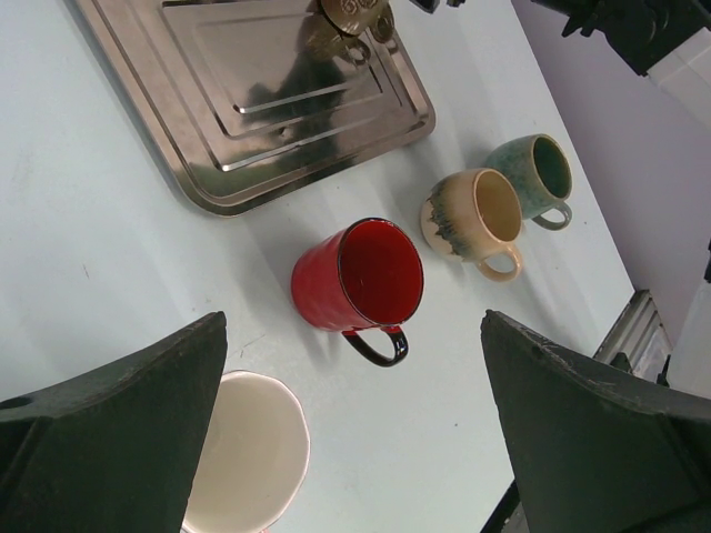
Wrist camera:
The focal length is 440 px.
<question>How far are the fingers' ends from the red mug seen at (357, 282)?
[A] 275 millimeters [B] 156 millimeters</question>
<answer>A</answer>
